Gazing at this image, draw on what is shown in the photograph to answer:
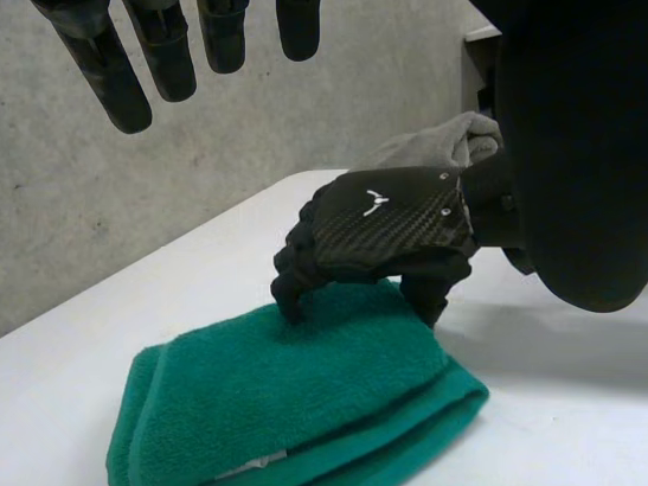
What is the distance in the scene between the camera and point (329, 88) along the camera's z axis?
3.501ft

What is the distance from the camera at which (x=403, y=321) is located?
0.970 ft

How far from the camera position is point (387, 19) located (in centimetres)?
123.9

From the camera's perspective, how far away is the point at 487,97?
1822 mm

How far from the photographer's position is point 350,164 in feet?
3.767

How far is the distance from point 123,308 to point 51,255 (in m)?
0.156

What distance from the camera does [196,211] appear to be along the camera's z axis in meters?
0.806

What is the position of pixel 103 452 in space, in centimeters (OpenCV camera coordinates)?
(-16.2, 15.4, 34.0)

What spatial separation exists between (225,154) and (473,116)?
0.446 metres

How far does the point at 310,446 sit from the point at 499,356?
154 mm

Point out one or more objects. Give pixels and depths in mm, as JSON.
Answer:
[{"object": "towel", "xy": [289, 400], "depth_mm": 272}]

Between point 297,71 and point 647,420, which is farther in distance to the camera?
point 297,71

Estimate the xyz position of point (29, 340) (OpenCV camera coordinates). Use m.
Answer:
(-0.356, 0.118, 0.552)

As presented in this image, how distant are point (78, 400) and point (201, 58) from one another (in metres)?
0.594

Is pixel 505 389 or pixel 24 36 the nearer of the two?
pixel 505 389

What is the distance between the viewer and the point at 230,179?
2.828 feet

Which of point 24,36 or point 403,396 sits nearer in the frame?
point 403,396

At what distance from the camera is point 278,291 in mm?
310
